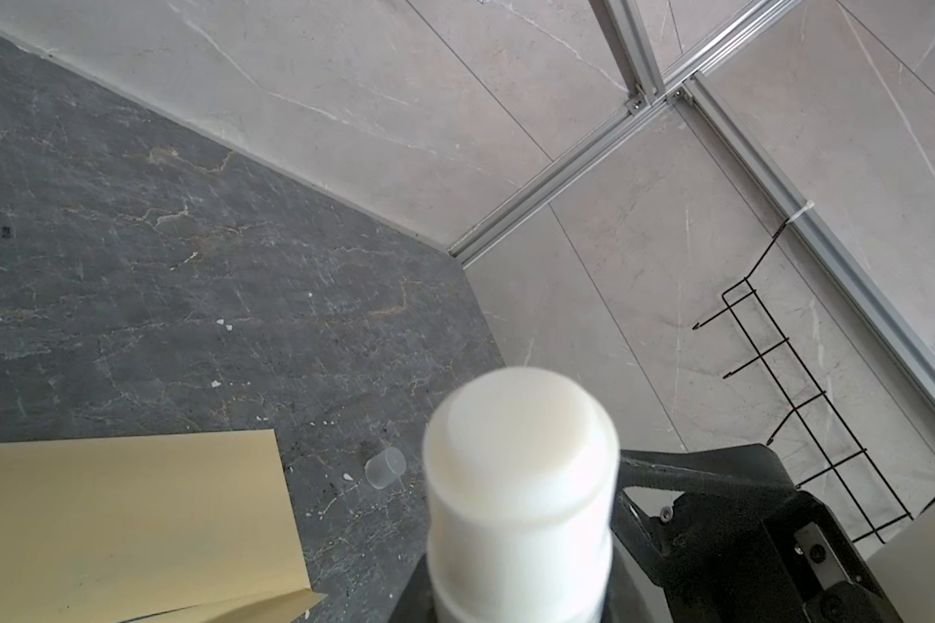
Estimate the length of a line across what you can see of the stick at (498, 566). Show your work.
Actual size ≈ 2.2 cm
Edges: (428, 566), (610, 566)
Size in pixels = 610 - 428 = 182 px
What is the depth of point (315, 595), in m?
0.326
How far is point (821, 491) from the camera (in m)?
0.628
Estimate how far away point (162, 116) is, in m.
0.453
